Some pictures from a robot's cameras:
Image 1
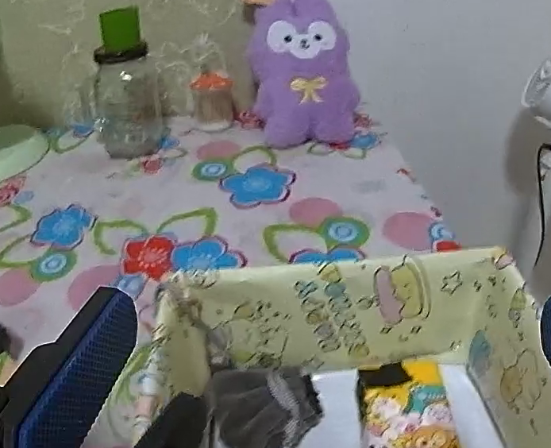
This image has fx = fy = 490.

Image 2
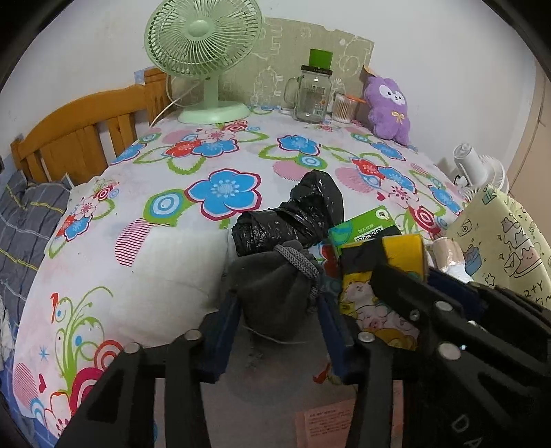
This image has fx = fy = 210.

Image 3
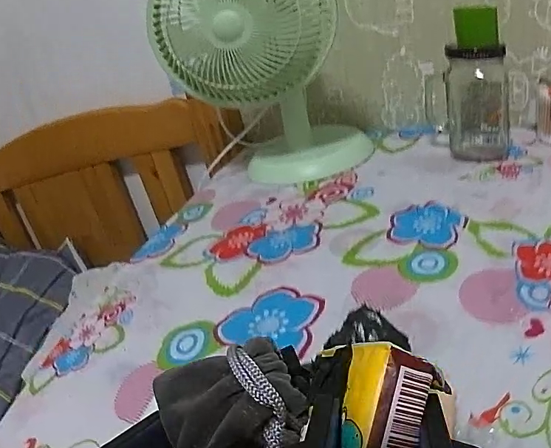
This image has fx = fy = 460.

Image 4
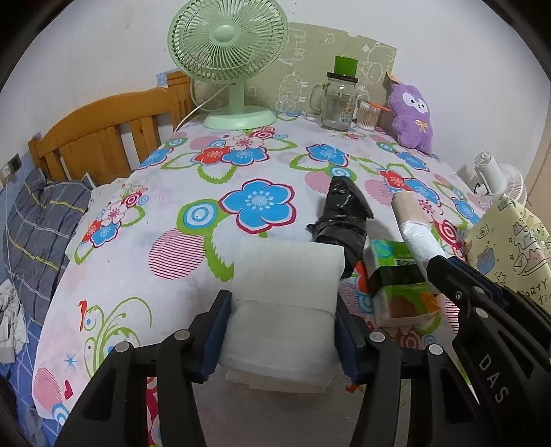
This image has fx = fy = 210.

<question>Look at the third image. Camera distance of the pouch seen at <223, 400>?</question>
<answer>About 0.149m.</answer>
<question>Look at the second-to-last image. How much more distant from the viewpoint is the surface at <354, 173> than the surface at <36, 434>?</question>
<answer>by 0.252m</answer>
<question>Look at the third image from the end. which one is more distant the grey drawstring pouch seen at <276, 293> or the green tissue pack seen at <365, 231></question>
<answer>The green tissue pack is further.</answer>
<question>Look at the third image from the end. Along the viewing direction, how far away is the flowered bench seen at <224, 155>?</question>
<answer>About 0.278m from the camera.</answer>
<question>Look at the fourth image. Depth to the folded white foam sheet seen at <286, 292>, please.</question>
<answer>Roughly 0.098m from the viewpoint.</answer>
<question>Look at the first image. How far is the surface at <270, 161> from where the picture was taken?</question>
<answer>Around 0.589m.</answer>
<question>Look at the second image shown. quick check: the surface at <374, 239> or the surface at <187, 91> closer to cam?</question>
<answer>The surface at <374, 239> is closer to the camera.</answer>
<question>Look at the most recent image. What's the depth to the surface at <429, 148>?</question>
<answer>0.430m or so.</answer>
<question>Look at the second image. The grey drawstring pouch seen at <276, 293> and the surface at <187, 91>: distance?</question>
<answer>That's roughly 0.612m.</answer>
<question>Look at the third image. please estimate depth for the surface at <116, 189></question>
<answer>Its depth is about 0.899m.</answer>
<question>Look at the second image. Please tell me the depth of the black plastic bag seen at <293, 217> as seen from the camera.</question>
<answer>Estimated at 0.162m.</answer>
